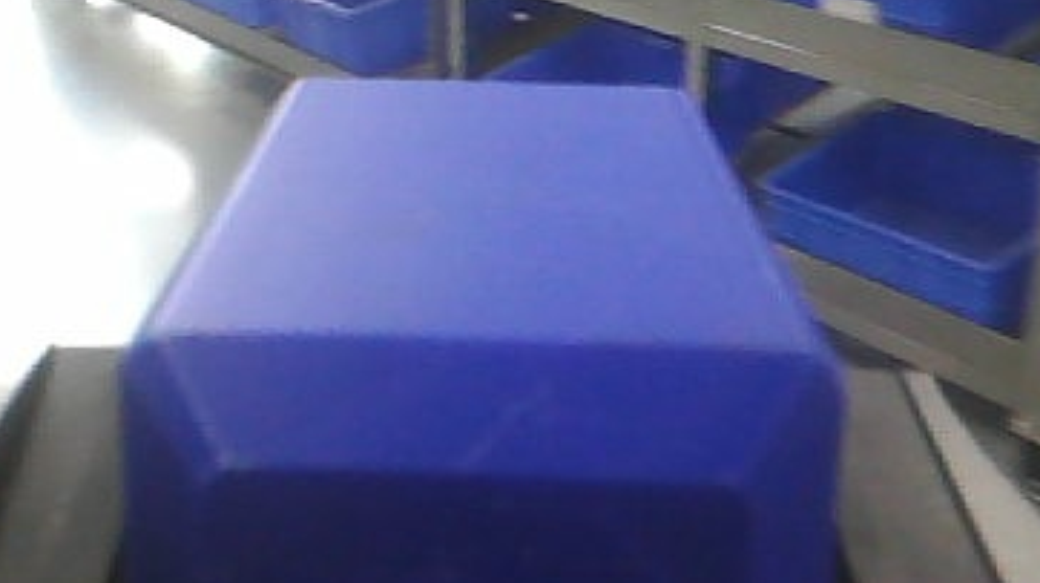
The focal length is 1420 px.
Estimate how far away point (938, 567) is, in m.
0.085
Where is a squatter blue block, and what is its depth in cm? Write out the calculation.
Pixel: (484, 380)
Edge pixels: (128, 485), (832, 496)
Size in pixels = sqrt((832 - 128)**2 + (496 - 485)**2) = 704 px
Real size ~ 4.1 cm
Depth = focal length * real size / size in pixels = 1420 * 4.1 / 704 = 8.3 cm
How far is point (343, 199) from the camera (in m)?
0.101
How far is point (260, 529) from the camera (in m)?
0.078
